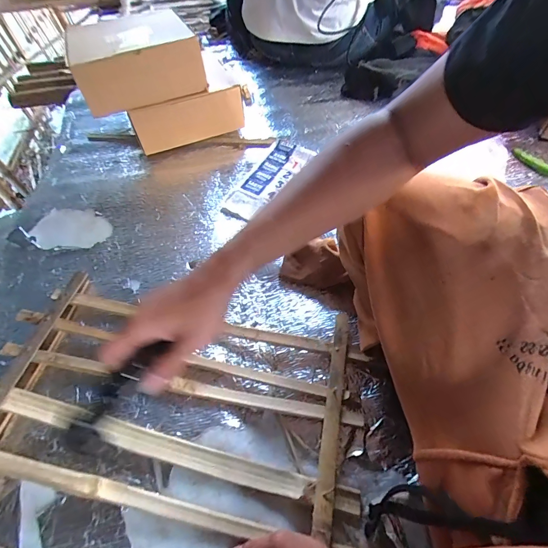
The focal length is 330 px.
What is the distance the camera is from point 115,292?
535 millimetres

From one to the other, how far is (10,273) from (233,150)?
0.514m

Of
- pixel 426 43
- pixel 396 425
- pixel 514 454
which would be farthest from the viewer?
pixel 426 43

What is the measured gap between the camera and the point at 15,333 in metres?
0.498

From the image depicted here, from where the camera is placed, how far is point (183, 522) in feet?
1.167

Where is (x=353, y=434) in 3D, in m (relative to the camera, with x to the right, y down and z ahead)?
(0.102, 0.206, 0.420)

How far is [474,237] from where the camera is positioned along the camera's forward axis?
0.359 metres

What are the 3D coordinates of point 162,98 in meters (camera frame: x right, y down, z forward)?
(-0.235, -0.370, 0.690)

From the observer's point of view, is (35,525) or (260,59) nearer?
(35,525)

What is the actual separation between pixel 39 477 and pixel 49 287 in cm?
29.7

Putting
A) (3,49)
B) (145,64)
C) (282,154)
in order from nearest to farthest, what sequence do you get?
(145,64), (282,154), (3,49)

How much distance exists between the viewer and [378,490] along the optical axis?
15.13 inches

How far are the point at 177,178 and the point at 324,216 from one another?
49.4cm

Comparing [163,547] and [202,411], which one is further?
[202,411]

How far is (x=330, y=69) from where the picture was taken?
3.052ft

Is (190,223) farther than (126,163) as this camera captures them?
No

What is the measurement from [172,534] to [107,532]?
2.79 inches

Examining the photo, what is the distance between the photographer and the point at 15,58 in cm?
165.6

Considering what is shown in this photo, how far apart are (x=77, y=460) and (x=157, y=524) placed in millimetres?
128

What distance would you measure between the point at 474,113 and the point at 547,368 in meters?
0.228

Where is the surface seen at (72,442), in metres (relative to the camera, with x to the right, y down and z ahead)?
(-0.253, 0.211, 0.411)

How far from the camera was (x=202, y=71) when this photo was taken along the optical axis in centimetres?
67.0

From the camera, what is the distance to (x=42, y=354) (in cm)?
45.5
